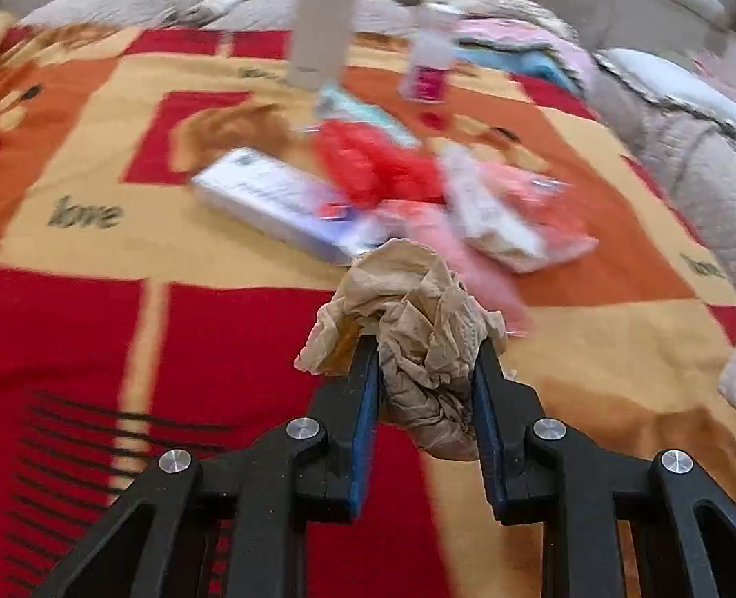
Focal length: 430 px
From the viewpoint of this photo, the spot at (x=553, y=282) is 26.2 cm away.
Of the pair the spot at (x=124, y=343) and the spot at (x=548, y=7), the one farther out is the spot at (x=548, y=7).
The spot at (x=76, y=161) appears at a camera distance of 26.6 cm.
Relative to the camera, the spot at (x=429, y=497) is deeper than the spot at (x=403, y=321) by 5.8 cm.
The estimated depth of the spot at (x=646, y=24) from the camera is 127.4 cm.
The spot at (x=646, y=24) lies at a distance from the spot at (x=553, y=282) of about 189.1 cm.
